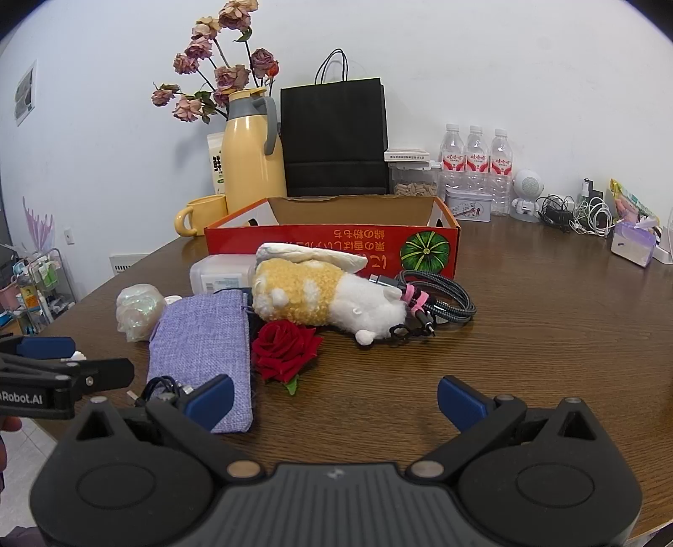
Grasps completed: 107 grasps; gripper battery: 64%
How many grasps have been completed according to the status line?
107 grasps
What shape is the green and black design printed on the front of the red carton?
Round
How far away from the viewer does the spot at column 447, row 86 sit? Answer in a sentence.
The depth is 0.618 meters.
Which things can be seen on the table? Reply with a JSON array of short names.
["red cardboard box", "black paper bag", "yellow pitcher with flowers", "yellow mug", "plastic bottles", "plush toy", "red rose", "purple-grey pouch", "coiled cables", "clear plastic containers"]
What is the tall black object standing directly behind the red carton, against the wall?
A black paper bag with handles
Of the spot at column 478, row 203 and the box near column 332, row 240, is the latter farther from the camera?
No
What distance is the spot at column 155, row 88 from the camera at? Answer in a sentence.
The spot at column 155, row 88 sits about 0.759 meters away.
